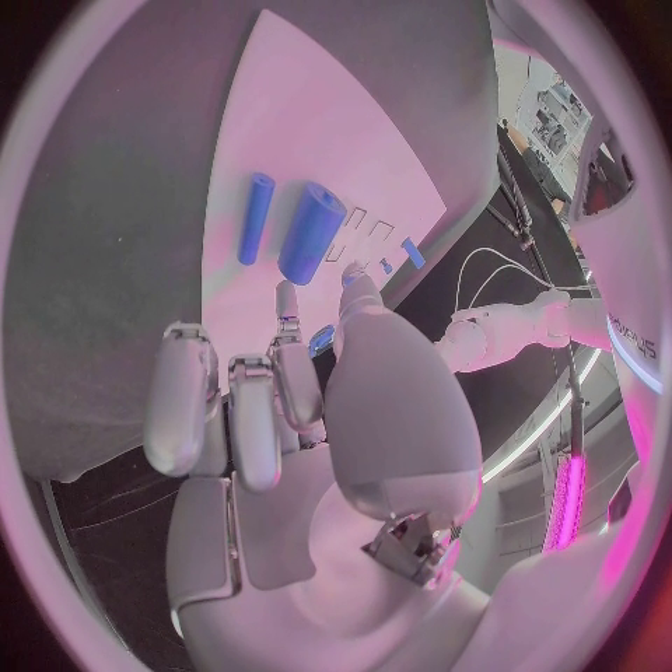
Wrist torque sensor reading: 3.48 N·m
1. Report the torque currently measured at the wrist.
The wrist torque sensor reads 3.48 N·m.
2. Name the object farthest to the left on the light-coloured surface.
A slim blue cylinder
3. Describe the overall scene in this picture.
A robotic hand with pale, jointed fingers reaches toward a light pinkish board holding several blue objects and some outlined shapes. Another robot arm is visible on the right, along with cables and a cluttered background. The whole view is framed by a round, fisheye-like border with a pink tint.
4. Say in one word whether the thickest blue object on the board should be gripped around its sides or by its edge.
Sides
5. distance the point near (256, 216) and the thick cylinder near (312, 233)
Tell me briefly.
About 0.038 meters.
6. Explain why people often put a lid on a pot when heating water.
A lid traps heat and steam, so the water comes to a boil faster.
